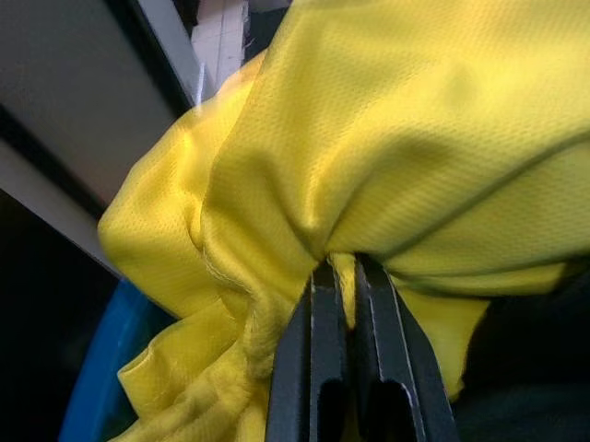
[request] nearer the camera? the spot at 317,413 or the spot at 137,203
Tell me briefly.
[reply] The spot at 317,413, it seems.
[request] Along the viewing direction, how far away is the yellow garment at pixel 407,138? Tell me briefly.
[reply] Depth: 7.6 centimeters.
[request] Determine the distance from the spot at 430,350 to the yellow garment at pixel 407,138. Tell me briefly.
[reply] It's about 4.3 centimeters.
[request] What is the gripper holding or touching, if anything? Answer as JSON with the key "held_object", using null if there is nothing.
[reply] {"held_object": "yellow fabric"}
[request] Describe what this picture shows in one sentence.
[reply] A gripper with dark jaws is pinching a piece of yellow textured fabric, with a blue curved edge and a grey panel visible at the left.
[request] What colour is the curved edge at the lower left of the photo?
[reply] Blue
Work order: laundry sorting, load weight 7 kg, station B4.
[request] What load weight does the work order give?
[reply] 7 kg
